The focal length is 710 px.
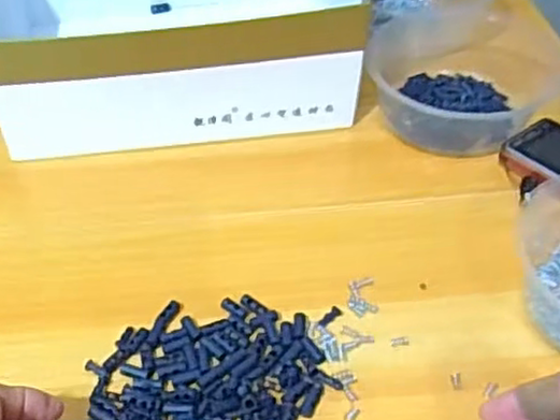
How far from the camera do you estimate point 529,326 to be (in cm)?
46.2

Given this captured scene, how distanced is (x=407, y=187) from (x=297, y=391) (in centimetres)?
22.6

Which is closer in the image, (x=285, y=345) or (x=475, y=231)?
(x=285, y=345)

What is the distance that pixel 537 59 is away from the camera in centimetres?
67.5

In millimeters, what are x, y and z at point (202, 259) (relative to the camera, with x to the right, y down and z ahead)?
(-56, 36, 506)

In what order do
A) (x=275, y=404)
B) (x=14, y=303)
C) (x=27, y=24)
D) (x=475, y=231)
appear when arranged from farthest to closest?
(x=27, y=24)
(x=475, y=231)
(x=14, y=303)
(x=275, y=404)

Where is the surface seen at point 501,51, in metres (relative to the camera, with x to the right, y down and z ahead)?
(0.194, -0.139, 0.683)

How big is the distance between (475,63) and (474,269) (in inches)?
10.10

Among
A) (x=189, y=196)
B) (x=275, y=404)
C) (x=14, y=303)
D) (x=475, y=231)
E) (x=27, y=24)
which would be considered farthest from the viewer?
(x=27, y=24)

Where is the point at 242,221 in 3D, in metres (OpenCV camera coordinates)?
(-0.029, 0.010, 0.546)

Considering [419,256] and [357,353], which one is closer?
[357,353]

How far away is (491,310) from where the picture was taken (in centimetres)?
47.4

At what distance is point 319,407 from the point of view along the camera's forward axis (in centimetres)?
41.5

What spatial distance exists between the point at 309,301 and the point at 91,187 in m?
0.23

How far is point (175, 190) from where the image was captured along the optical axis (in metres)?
0.60

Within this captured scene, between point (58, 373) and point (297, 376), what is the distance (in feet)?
0.48

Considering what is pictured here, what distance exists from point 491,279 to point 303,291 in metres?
0.12

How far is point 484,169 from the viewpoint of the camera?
57.6cm

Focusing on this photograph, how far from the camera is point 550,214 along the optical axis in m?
0.54

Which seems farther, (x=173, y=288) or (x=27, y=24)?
(x=27, y=24)

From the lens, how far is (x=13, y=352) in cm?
43.5

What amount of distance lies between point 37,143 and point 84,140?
0.04 m

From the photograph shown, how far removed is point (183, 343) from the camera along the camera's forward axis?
441 millimetres
